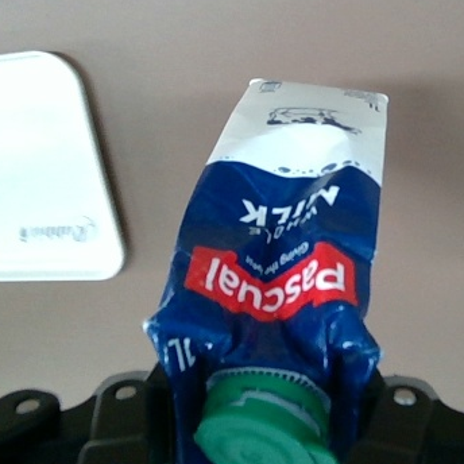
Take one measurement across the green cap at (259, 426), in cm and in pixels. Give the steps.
Actual span ≈ 3.0 cm
Edge pixels: (198, 426), (328, 426)
Span in pixels = 328 - 198 = 130 px
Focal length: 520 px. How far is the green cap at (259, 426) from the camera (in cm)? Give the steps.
Distance from the camera = focal length · actual span / span in pixels = 520 · 3.0 / 130 = 12.0 cm
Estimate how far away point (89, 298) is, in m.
0.532
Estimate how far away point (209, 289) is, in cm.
13.6
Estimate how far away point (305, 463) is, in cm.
11.5
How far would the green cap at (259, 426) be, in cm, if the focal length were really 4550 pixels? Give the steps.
Distance from the camera = focal length · actual span / span in pixels = 4550 · 3.0 / 130 = 105.0 cm
